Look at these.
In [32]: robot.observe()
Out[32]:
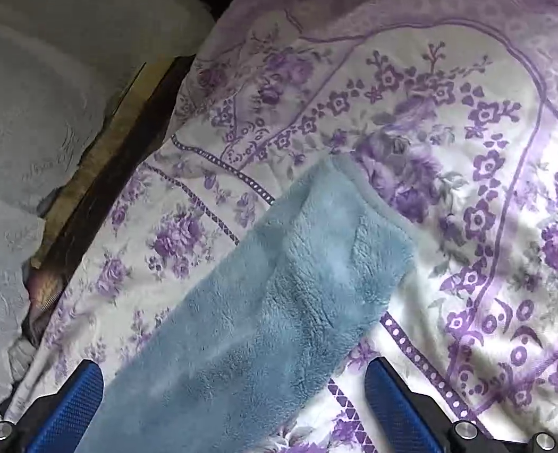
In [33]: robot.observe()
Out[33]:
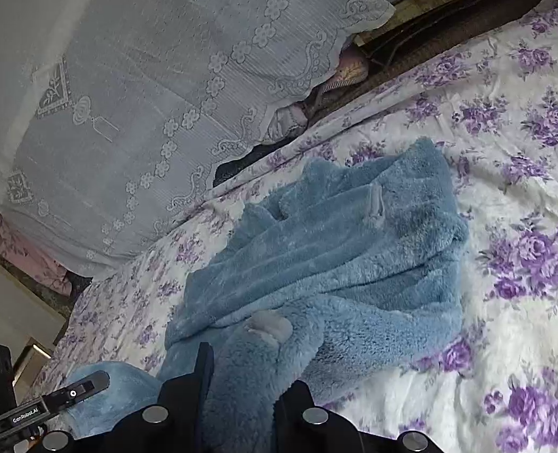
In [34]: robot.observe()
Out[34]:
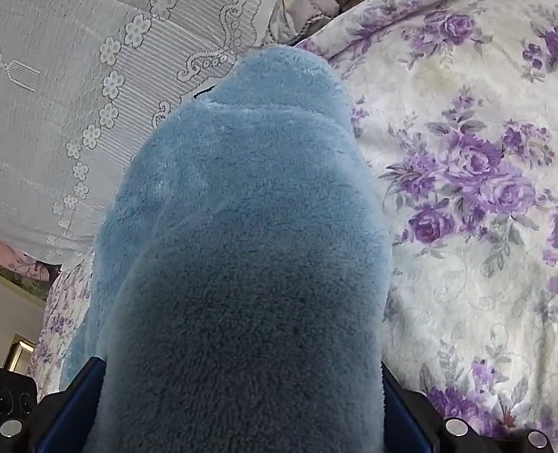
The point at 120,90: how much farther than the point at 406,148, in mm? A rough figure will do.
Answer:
324
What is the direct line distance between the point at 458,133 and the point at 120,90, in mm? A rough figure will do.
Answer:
517
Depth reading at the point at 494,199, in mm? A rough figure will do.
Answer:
102
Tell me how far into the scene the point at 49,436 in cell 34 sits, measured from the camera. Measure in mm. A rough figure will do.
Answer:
53
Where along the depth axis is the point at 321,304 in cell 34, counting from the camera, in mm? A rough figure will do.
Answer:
81
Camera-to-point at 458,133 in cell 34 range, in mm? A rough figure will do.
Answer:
124
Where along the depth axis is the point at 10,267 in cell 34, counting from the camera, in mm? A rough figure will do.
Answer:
1228
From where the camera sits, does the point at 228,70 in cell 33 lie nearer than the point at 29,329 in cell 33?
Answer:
yes
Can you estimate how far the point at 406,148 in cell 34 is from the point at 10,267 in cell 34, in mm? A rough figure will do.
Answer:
1781
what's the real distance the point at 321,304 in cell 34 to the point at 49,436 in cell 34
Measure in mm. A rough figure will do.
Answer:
79
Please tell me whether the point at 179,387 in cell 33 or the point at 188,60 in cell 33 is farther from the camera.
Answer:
point at 188,60 in cell 33
